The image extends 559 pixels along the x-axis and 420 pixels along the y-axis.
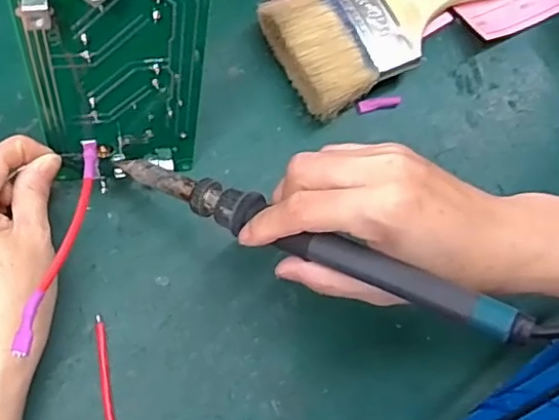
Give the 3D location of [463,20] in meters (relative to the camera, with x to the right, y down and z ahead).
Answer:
(0.111, -0.117, 0.420)

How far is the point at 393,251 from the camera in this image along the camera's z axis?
0.263 meters

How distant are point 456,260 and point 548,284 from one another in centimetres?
4.2

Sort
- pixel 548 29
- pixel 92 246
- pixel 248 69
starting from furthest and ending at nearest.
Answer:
pixel 548 29, pixel 248 69, pixel 92 246

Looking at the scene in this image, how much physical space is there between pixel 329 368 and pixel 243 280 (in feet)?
0.218

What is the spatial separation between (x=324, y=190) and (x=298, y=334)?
10.9cm

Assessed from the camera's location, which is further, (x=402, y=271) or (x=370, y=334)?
(x=370, y=334)

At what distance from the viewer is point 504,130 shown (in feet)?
1.335

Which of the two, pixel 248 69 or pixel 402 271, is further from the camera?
pixel 248 69

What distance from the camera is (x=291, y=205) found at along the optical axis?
0.868 ft

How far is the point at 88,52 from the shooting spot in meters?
0.262

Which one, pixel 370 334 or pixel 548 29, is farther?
pixel 548 29

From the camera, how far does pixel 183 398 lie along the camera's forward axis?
31.4 cm

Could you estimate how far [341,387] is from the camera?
336mm

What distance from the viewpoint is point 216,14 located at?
15.67 inches

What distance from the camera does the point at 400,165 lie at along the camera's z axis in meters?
0.265

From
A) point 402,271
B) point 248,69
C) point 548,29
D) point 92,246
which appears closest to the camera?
point 402,271

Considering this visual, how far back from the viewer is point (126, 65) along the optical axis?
27.6 centimetres

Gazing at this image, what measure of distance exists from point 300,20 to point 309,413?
22.3cm

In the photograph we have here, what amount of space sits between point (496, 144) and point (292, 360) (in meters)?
0.185

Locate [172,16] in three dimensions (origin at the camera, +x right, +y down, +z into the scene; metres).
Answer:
(-0.045, -0.080, 0.257)

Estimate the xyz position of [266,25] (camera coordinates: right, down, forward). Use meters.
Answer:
(-0.010, -0.110, 0.384)

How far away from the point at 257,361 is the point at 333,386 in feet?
0.141
